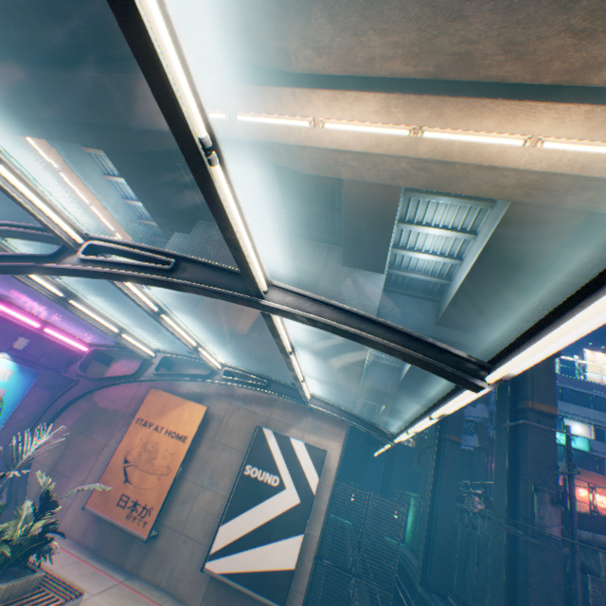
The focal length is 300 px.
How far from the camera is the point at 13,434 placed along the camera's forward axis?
11633mm

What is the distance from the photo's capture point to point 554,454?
46.0ft

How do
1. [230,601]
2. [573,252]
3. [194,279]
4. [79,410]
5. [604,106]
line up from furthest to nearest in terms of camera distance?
[79,410], [573,252], [230,601], [604,106], [194,279]

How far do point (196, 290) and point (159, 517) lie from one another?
34.5 ft

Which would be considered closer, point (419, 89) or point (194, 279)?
point (194, 279)

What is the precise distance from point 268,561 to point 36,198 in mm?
10901

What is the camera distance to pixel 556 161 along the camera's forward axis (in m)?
6.80

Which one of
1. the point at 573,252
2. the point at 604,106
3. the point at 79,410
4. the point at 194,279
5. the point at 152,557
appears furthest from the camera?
the point at 79,410

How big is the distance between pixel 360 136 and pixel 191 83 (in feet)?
21.7

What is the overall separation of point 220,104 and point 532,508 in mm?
19494

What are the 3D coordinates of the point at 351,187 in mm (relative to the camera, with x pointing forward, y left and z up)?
(11000, -1770, 4211)

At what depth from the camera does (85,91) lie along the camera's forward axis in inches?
370

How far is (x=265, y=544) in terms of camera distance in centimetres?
939

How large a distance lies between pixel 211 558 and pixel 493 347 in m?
15.6

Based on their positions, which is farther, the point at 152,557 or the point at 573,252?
the point at 573,252

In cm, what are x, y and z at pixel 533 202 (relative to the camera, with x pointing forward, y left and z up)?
(841, -640, 280)

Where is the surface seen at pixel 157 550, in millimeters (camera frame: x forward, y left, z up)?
(10328, 4954, -8440)

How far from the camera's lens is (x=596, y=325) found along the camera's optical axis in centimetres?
227

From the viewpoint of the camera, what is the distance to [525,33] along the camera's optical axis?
5699mm

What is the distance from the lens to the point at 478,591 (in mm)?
19703

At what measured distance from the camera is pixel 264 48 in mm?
7535

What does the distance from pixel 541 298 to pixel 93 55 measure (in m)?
20.1
